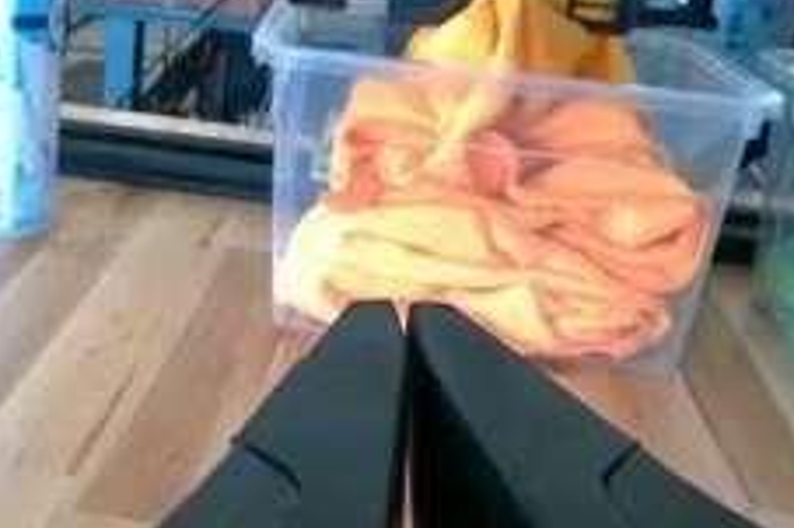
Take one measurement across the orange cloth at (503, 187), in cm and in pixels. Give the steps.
Physical span ≈ 19.2 cm
Opposite edges: (343, 121), (699, 268)
Span in pixels = √((699 − 343)² + (268 − 121)²) = 385 px
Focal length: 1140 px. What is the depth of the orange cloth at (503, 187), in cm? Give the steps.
Distance from the camera = focal length × physical span ÷ span in pixels = 1140 × 19.2 ÷ 385 = 56.9 cm
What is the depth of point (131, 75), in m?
1.935
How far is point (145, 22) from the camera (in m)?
1.907
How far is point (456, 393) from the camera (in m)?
0.084
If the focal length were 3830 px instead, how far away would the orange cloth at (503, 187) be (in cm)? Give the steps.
Distance from the camera = focal length × physical span ÷ span in pixels = 3830 × 19.2 ÷ 385 = 191.0 cm
